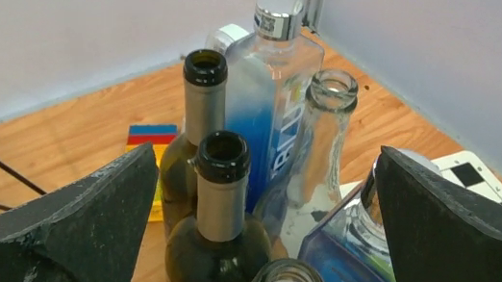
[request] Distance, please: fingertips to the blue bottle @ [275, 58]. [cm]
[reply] Right now, the blue bottle @ [275, 58] is 15.9 cm from the gripper tips.
